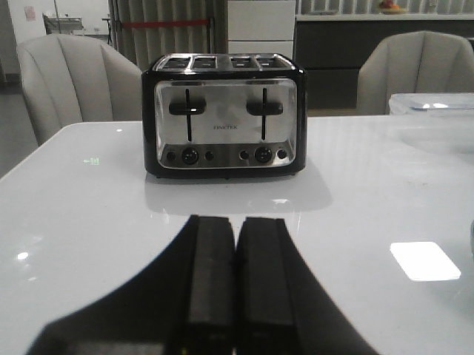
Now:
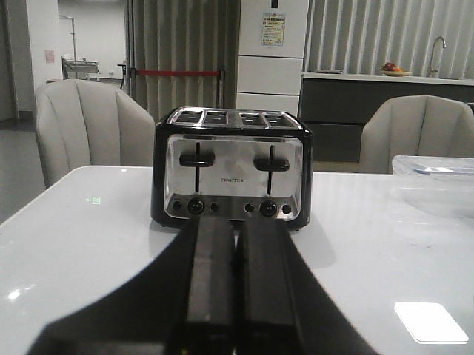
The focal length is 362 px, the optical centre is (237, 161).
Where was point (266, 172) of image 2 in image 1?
[260, 117]
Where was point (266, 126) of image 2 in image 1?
[258, 69]
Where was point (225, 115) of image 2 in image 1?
[214, 59]
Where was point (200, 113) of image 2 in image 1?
[188, 59]
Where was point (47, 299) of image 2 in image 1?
[46, 254]
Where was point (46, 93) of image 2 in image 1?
[28, 50]
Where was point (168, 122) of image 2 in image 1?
[154, 69]
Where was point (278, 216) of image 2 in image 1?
[273, 162]
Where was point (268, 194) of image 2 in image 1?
[263, 140]
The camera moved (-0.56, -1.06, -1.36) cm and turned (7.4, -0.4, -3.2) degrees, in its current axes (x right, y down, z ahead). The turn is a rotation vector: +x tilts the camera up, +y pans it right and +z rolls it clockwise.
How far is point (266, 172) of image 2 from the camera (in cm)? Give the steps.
In image 1: (260, 117)
Lens distortion: small
Corrected for the turn = (260, 117) rotated by (-7.4, 0.4, 3.2) degrees = (263, 165)
Parallax in y = 165 − 172 = -7 px, too small to triangulate
Estimated depth ≈ 56.7 cm
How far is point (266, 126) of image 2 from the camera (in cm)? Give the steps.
In image 1: (258, 69)
Lens distortion: small
Corrected for the turn = (258, 69) rotated by (-7.4, 0.4, 3.2) degrees = (264, 119)
Parallax in y = 119 − 126 = -7 px, too small to triangulate
Estimated depth ≈ 57.6 cm
